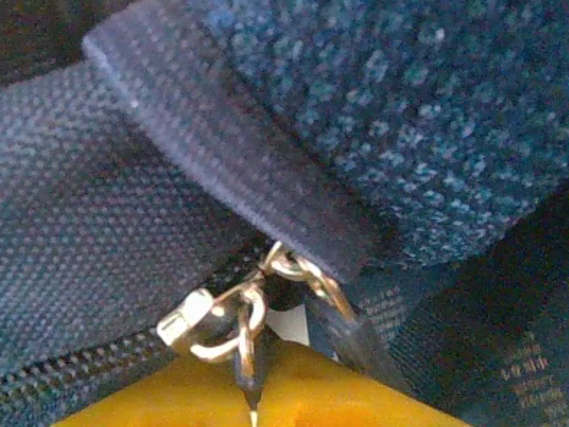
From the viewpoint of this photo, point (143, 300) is 7 cm away.
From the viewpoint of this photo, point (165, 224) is 7 cm away.
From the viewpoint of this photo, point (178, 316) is 7 cm away.
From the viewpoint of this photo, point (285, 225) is 6 cm away.
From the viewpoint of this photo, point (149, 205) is 6 cm away.
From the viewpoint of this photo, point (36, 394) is 7 cm away.
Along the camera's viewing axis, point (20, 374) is 7 cm out.
